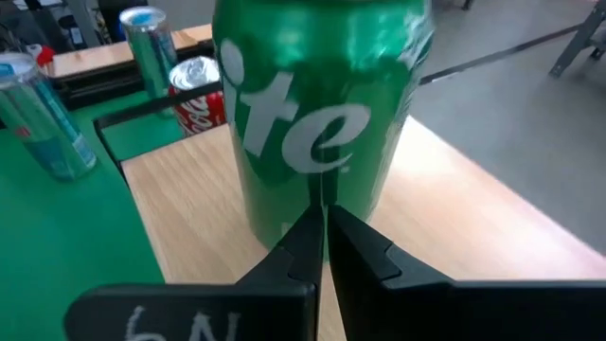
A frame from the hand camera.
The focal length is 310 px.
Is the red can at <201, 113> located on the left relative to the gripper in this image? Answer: Yep
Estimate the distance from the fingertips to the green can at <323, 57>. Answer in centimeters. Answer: My estimate: 5.7 cm.
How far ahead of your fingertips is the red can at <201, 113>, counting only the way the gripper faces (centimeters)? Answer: Still 21.0 cm.
